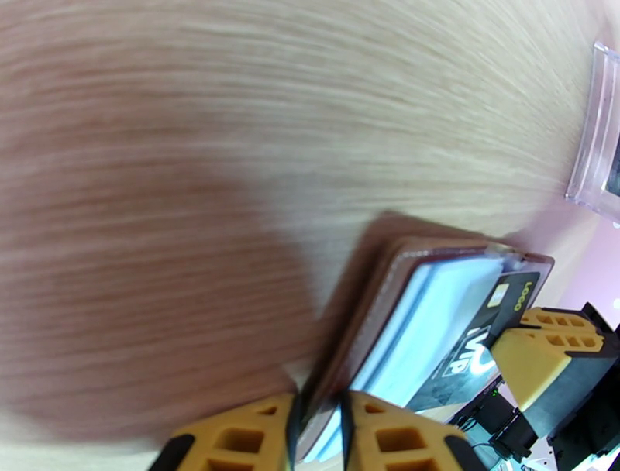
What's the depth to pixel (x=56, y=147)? Approximately 1.2 inches
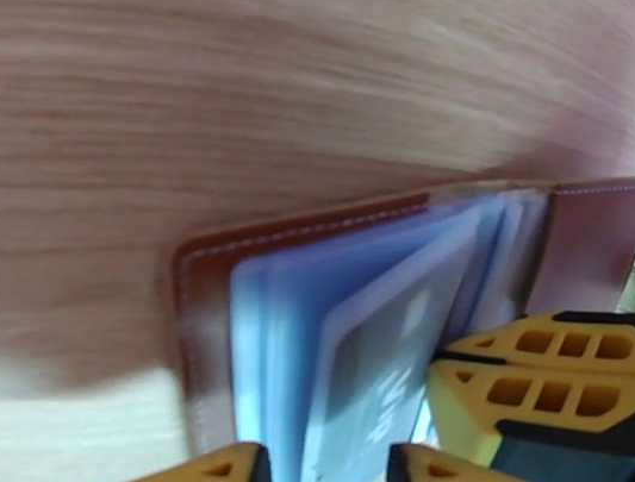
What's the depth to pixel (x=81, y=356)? Approximately 3.5 inches
